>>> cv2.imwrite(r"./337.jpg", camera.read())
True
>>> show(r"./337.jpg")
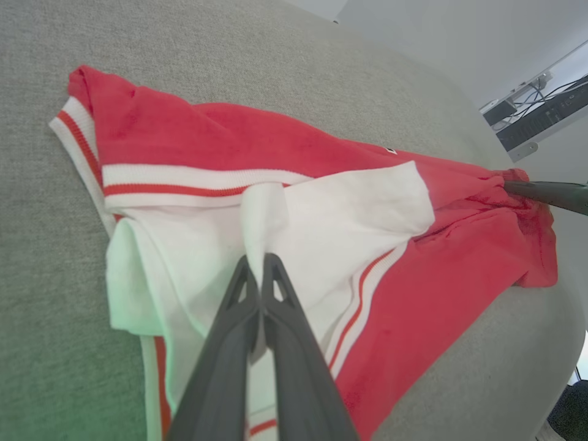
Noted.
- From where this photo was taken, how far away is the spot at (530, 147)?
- 117.9 centimetres
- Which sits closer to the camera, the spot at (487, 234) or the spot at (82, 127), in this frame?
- the spot at (82, 127)
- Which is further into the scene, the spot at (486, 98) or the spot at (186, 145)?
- the spot at (486, 98)
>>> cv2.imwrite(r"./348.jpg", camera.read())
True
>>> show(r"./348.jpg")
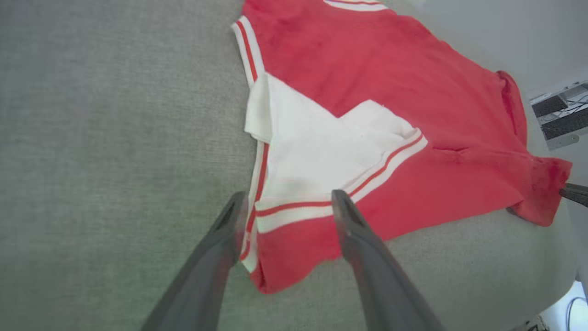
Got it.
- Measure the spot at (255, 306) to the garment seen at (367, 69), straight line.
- 21.9 centimetres
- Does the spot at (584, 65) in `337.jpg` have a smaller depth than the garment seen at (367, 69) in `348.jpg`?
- nope
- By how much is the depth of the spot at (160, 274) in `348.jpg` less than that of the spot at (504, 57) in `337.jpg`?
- 85.0 centimetres
